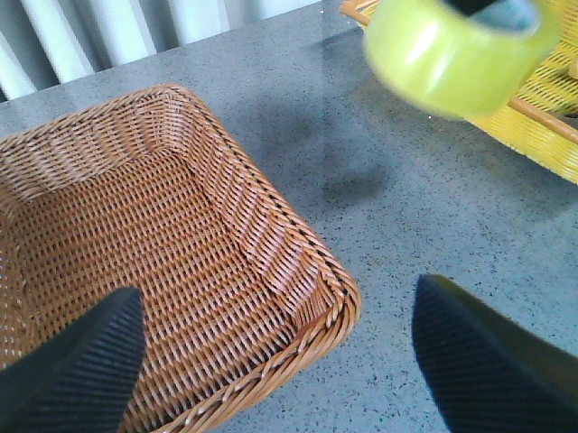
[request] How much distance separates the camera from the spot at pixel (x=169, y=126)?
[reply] Approximately 46.6 centimetres.
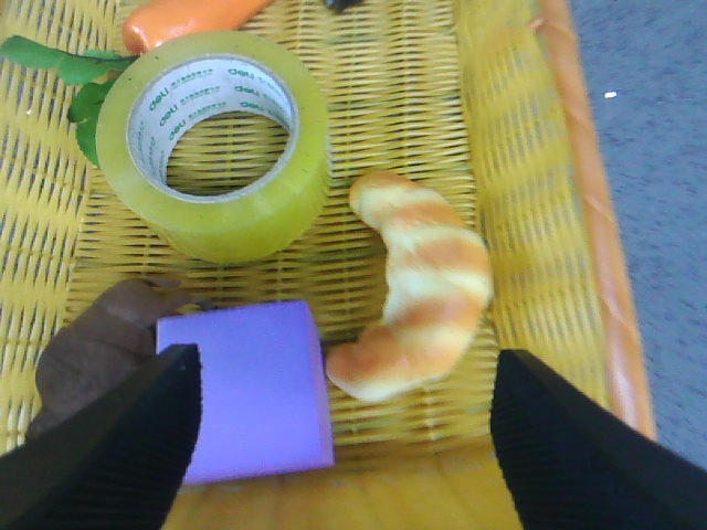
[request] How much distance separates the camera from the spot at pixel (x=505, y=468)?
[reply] Approximately 11.1 centimetres.
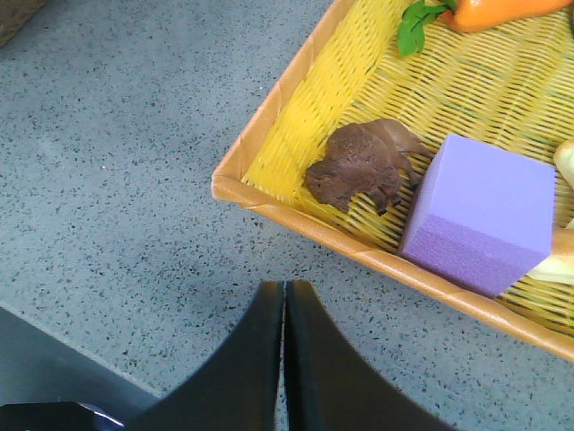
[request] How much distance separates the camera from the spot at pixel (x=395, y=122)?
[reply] Approximately 29.7 centimetres.
